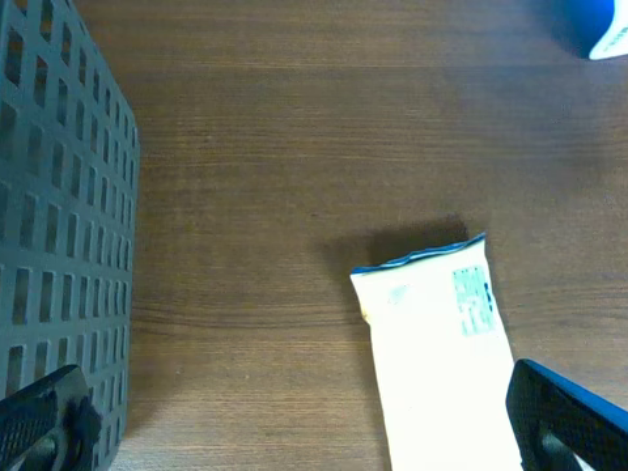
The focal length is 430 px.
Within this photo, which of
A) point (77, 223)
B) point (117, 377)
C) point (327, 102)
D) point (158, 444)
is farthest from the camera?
point (327, 102)

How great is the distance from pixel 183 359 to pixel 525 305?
334 mm

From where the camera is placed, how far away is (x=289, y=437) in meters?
0.392

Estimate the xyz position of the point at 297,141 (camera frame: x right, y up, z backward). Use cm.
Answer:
(-1.7, 9.7, -44.0)

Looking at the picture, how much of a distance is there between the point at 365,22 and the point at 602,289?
1.206ft

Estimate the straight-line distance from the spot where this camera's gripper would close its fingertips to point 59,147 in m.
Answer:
0.227

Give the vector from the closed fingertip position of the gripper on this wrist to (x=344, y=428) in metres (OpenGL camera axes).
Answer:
(0.032, -0.145, -0.299)

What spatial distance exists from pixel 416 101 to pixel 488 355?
0.859ft

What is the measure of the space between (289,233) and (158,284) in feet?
0.452

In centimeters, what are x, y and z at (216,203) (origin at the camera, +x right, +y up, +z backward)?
(-9.9, 3.2, -42.8)

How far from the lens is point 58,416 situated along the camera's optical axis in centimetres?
8.2

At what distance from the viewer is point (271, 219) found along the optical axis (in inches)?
16.77

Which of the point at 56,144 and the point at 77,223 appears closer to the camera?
the point at 56,144

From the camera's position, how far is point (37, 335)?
22.0cm

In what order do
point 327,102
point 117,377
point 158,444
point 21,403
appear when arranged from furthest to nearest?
point 327,102 → point 158,444 → point 117,377 → point 21,403

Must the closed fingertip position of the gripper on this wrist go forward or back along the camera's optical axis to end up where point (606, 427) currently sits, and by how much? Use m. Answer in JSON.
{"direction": "back", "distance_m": 0.026}

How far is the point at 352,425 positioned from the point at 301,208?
0.698 feet

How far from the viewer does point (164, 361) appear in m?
0.400

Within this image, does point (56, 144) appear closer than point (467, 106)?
Yes

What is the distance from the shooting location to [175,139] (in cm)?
43.8

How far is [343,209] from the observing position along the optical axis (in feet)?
1.408

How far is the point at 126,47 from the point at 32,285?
1.111 feet

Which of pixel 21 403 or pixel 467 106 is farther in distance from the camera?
pixel 467 106

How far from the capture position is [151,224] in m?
0.422

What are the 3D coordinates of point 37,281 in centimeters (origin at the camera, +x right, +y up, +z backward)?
(-14.7, -2.5, -21.9)

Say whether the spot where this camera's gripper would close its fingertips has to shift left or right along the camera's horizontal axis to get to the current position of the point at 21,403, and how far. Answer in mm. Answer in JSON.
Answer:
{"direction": "left", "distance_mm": 48}

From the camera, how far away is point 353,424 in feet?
1.296
